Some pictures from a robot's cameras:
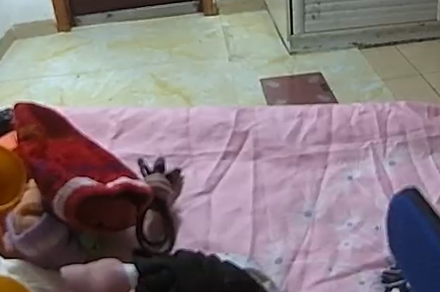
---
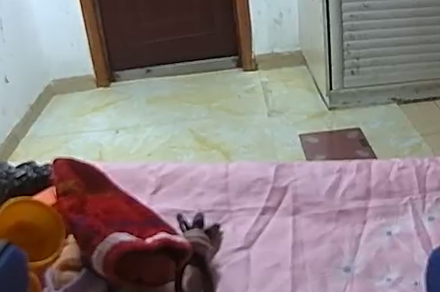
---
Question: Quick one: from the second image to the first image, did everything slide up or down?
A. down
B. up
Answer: B

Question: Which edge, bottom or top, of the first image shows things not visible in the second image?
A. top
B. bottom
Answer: B

